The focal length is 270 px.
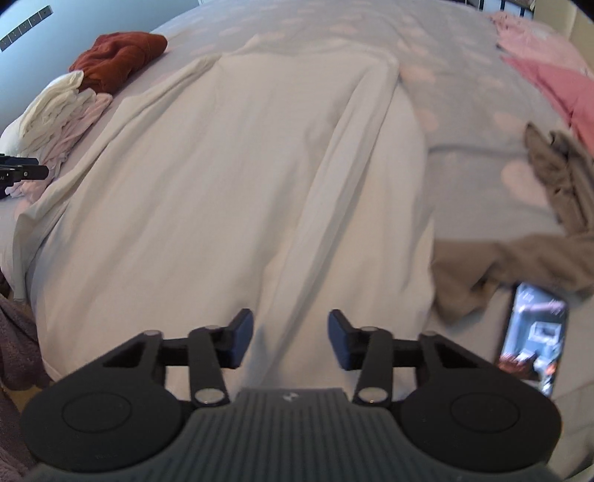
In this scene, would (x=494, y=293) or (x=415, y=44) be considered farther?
(x=415, y=44)

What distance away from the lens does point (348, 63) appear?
41.0 centimetres

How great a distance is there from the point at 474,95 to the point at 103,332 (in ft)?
2.002

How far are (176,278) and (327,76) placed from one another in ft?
1.251

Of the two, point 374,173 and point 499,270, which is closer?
point 499,270

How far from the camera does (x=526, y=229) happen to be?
0.711 feet

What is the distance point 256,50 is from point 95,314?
22.63 inches

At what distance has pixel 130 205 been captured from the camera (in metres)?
0.301

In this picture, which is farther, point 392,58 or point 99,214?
point 392,58

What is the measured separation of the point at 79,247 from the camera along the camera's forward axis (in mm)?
280

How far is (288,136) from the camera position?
31.8 cm

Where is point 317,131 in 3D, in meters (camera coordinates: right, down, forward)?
(0.030, -0.144, 0.317)

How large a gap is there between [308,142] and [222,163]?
0.341 feet

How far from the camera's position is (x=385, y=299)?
205mm

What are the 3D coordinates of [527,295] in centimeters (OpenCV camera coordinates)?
(21.3, 4.2, 18.2)

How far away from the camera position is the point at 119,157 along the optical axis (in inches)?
13.99

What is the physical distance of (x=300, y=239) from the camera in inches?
9.21
